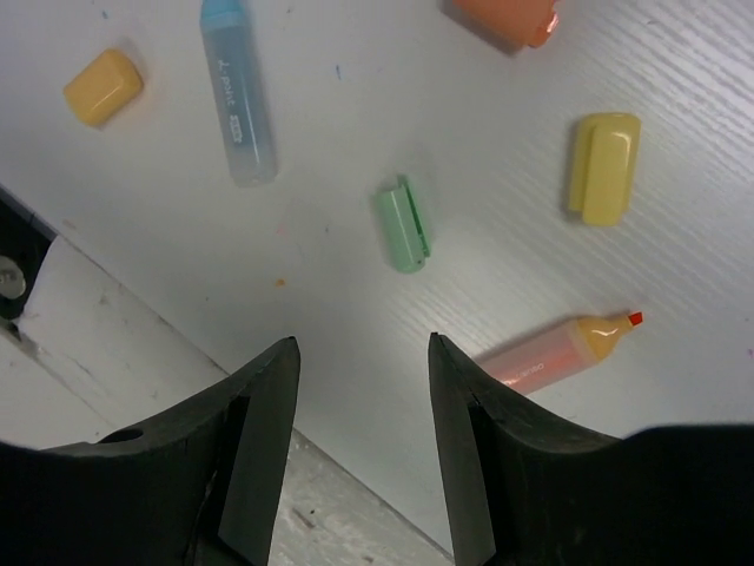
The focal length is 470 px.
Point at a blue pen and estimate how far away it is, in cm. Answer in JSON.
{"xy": [226, 30], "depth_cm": 21.9}
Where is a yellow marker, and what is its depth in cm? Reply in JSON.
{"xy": [608, 136], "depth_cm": 18.5}
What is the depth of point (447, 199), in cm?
22.3
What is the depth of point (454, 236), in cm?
22.7
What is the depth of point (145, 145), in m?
0.26
